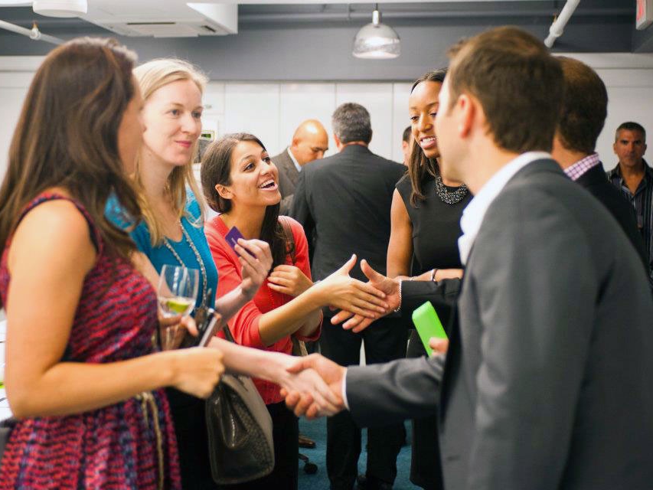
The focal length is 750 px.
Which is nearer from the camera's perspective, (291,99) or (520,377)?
(520,377)

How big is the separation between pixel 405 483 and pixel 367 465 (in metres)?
0.29

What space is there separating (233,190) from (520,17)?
4638mm

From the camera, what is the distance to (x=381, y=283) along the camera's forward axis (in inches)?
96.6

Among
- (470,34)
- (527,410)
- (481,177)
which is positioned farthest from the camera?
(470,34)

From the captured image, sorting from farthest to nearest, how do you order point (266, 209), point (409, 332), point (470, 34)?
1. point (470, 34)
2. point (409, 332)
3. point (266, 209)

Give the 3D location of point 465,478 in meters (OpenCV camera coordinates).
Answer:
(0.23, 0.39, 1.26)

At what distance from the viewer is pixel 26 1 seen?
351 centimetres

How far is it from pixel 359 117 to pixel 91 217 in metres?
3.19

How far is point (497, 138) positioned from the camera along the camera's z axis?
127 cm

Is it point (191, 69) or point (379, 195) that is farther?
point (379, 195)

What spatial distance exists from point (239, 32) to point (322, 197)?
3.06 m

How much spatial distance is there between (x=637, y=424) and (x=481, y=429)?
0.24 m

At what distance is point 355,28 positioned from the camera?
6636 mm

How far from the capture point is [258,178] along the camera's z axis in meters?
2.55

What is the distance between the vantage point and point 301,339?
257cm

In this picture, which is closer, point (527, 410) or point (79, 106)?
point (527, 410)

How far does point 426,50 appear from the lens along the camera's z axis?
6.53m

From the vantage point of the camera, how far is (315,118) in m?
6.77

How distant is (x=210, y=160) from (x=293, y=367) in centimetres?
104

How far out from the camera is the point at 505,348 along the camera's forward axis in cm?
109

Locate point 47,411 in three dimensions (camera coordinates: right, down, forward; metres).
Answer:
(-0.46, 0.28, 1.25)

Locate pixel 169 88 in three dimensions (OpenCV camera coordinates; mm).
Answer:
(-391, -390, 1872)
